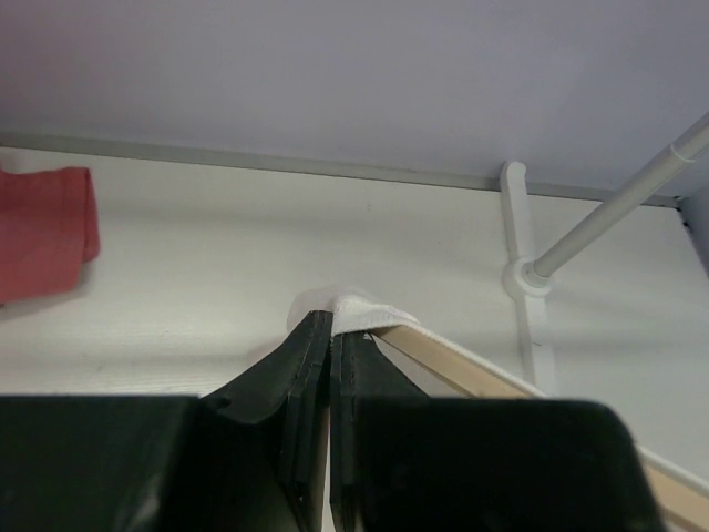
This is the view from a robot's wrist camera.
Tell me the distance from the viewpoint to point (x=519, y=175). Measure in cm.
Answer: 61.8 cm.
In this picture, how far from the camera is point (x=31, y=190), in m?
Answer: 0.456 m.
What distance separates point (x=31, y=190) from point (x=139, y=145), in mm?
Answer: 128 mm.
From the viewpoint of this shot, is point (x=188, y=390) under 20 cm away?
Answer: No.
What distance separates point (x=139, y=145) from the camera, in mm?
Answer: 529 mm.
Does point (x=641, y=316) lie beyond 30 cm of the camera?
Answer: Yes.
